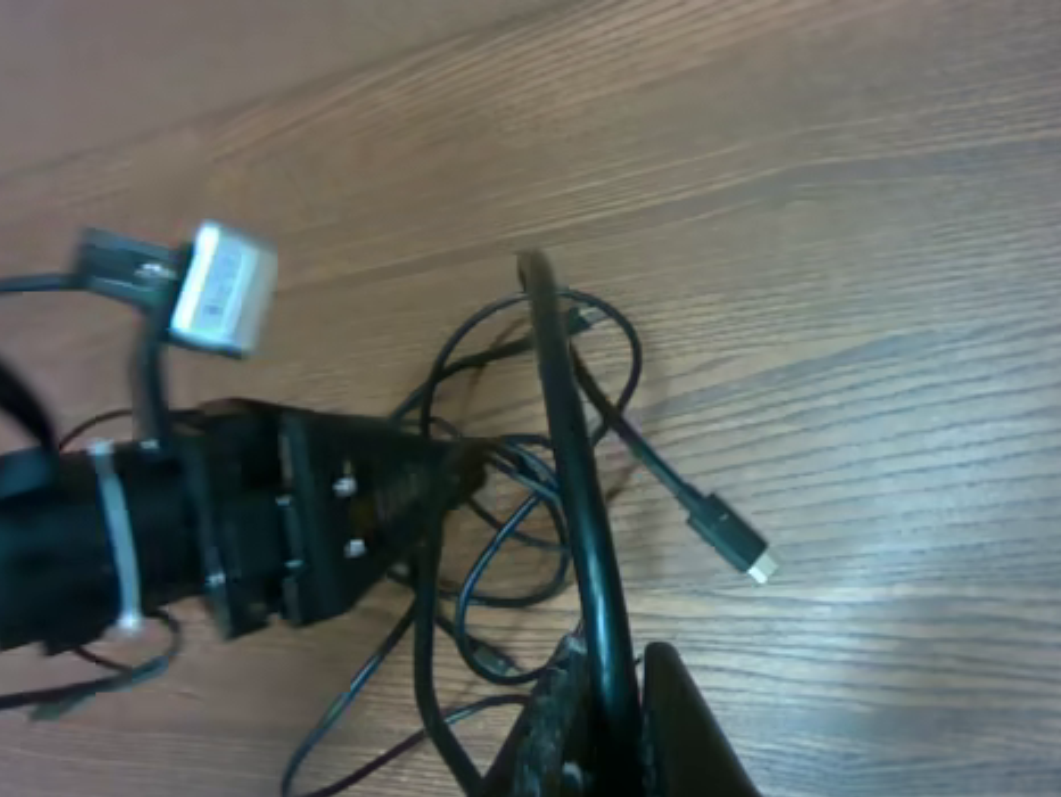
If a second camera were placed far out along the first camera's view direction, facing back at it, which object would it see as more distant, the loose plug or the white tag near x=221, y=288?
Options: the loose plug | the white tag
the white tag
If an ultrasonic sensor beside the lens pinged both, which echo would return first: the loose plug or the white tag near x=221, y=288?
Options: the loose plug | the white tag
the white tag
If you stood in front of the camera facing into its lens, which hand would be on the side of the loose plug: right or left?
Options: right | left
left
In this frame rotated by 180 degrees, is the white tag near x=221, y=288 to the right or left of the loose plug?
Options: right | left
right
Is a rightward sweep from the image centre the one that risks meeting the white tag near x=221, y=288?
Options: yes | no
no
